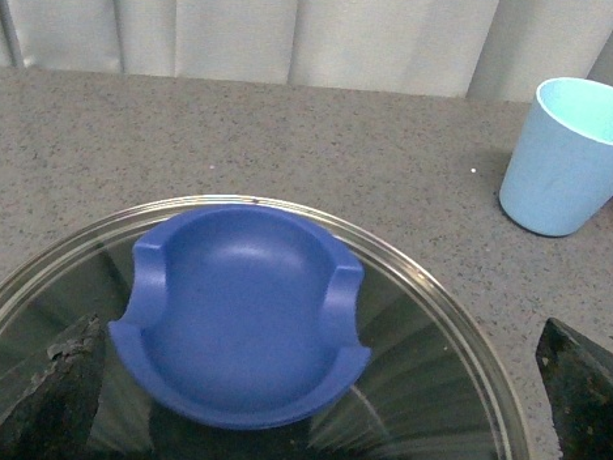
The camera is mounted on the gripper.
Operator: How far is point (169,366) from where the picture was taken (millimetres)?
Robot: 107mm
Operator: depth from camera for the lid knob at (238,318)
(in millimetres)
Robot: 120mm
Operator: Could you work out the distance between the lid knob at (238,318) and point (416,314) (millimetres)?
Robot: 81mm
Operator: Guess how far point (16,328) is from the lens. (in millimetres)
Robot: 155mm
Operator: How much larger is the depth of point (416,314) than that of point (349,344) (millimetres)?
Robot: 68mm
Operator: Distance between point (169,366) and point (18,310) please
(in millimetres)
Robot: 82mm
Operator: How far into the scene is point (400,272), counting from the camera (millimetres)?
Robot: 185mm
